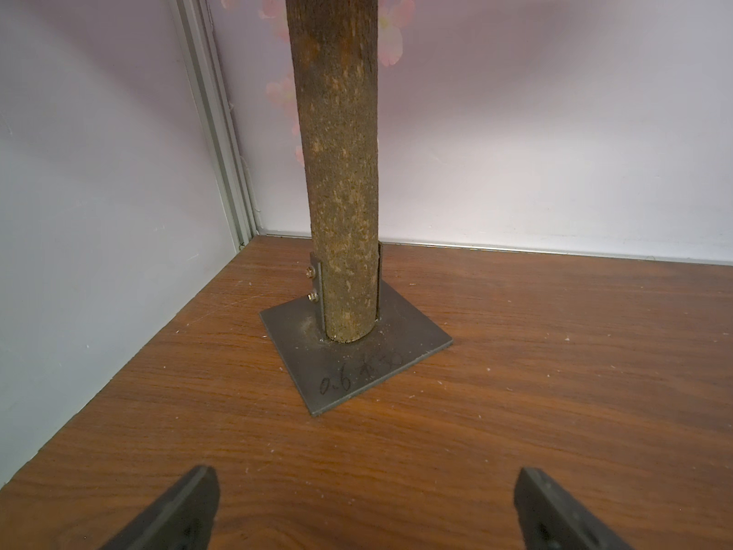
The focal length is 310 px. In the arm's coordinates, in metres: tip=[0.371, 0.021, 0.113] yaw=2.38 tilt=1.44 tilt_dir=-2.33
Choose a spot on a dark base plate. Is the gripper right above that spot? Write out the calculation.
Dark base plate: at (332, 369)
Where the gripper would land: below the picture
Offset right in the picture ≈ -0.028 m
Offset up in the picture ≈ 0.125 m
Picture right, in the arm's axes = (cos(yaw), sin(yaw)) = (cos(2.38), sin(2.38)) = (-0.724, 0.690)
Picture up, in the arm's axes = (-sin(yaw), cos(yaw)) = (-0.690, -0.724)
Move = offset right × picture right + offset up × picture up = -0.028 × (-0.724, 0.690) + 0.125 × (-0.690, -0.724) = (-0.066, -0.110) m
Goal = tip + move = (0.371, 0.021) + (-0.066, -0.110) = (0.305, -0.089) m
Length of the move = √((-0.066)² + (-0.110)²) = 0.128 m
Lined up (within 0.02 m)? 0.128 ≥ 0.02, so no
